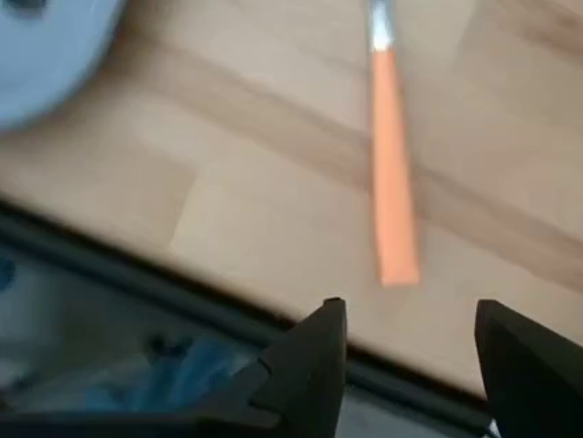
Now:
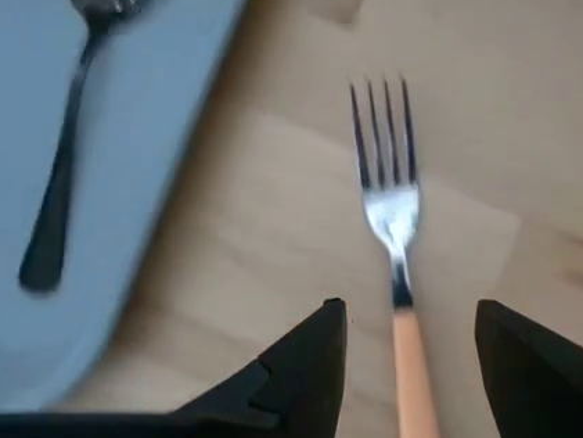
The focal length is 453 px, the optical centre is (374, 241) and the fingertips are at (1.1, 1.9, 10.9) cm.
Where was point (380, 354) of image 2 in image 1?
[356, 90]
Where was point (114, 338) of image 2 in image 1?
[101, 67]
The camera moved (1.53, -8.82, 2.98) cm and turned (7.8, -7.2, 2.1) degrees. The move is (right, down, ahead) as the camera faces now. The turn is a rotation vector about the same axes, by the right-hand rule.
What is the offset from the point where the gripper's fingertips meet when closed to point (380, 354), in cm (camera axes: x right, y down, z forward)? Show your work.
In image 1: (356, 90)
Lens distortion: small
Corrected for the turn = (356, 90) rotated by (-7.8, 7.2, -2.1) degrees = (408, 155)
Parallax in y = 155 - 354 = -199 px
Pixels from centre = 155 - 241 = -86 px
Depth = (focal length * move down - pixels from centre * move ahead) / parallax = (453 * (-8.82) - (-86) * 2.98) / (-199) = (-3995.46 - (-256.28)) / (-199) = -3739.18 / (-199) = 18.8 cm
Right of the camera = (x - centre x) * depth / focal length = (380 - 374) * 18.8 / 453 = 0.2 cm
Down from the camera = (y - centre y) * depth / focal length = (354 - 241) * 18.8 / 453 = 4.7 cm
Offset = (right, down, depth) - fingertips = (0.2, 4.7, 18.8) - (1.1, 1.9, 10.9) = (-0.9, 2.8, 7.9) cm
Between the fingers? no
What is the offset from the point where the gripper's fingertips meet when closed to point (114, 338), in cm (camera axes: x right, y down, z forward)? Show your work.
In image 1: (101, 67)
Lens distortion: small
Corrected for the turn = (101, 67) rotated by (-7.8, 7.2, -2.1) degrees = (178, 151)
Parallax in y = 151 - 338 = -187 px
Pixels from centre = 151 - 241 = -90 px
Depth = (focal length * move down - pixels from centre * move ahead) / parallax = (453 * (-8.82) - (-90) * 2.98) / (-187) = (-3995.46 - (-268.2)) / (-187) = -3727.26 / (-187) = 19.9 cm
Right of the camera: about -11.6 cm
Down from the camera: about 4.3 cm
Offset = (right, down, depth) - fingertips = (-11.6, 4.3, 19.9) - (1.1, 1.9, 10.9) = (-12.7, 2.4, 9.0) cm
Between the fingers? no
